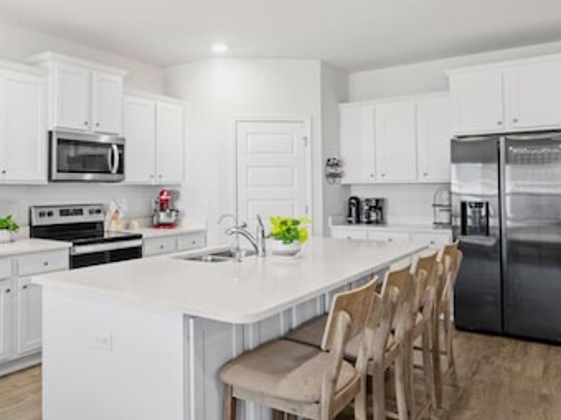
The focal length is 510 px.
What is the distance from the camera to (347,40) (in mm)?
4777

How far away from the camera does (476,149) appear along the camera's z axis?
462cm

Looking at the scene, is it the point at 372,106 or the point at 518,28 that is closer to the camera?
the point at 518,28

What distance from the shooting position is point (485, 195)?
4.58m

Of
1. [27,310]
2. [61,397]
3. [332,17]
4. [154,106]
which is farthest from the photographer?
[154,106]

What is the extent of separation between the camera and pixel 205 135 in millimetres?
5344

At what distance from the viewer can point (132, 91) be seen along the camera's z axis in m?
4.71

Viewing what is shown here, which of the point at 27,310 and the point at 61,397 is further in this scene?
the point at 27,310

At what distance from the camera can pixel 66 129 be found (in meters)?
4.01

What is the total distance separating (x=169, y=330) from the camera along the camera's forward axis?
1.82m

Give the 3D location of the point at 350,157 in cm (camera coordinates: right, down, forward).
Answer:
(76, -59, 578)

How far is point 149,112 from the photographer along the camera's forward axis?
16.2ft

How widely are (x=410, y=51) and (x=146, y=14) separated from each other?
8.89 ft

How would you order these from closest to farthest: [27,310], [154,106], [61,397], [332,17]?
1. [61,397]
2. [27,310]
3. [332,17]
4. [154,106]

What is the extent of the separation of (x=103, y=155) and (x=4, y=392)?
206 centimetres

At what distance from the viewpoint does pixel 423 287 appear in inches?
106

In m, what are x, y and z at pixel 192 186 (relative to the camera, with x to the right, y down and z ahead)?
(-0.96, -0.25, 5.41)

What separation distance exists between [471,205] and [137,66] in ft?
11.6

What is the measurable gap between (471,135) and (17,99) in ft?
12.9

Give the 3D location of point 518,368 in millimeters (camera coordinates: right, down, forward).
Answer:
(1669, 1116, 3848)

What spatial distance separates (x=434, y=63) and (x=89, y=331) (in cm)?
478

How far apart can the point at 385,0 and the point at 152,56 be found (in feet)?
7.98
